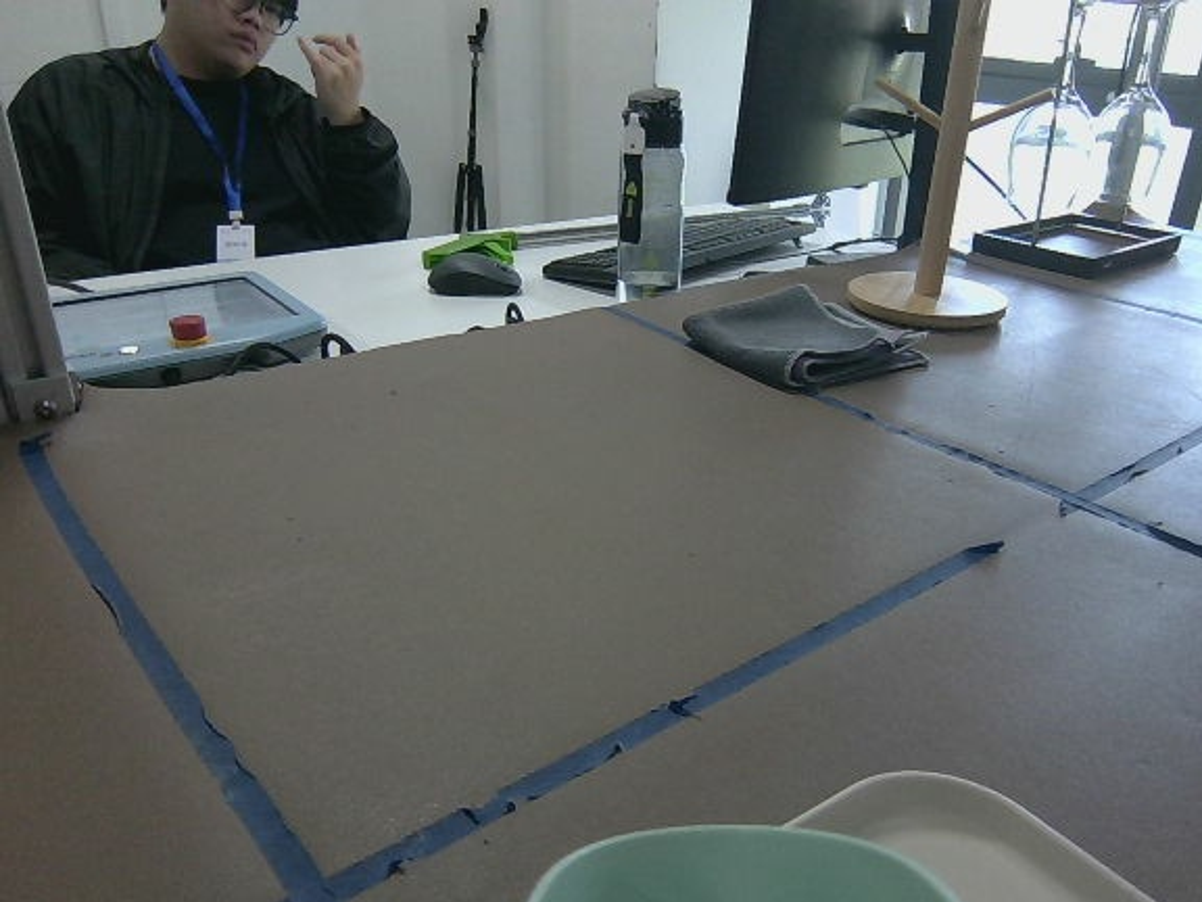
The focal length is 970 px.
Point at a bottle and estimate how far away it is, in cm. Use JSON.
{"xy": [650, 188], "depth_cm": 98.2}
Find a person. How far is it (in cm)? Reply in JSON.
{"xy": [197, 145], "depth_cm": 146.3}
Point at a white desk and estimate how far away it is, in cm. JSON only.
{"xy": [420, 303], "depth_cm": 109.4}
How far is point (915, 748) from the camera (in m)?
0.32
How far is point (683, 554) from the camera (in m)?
0.43
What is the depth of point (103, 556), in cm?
40.4
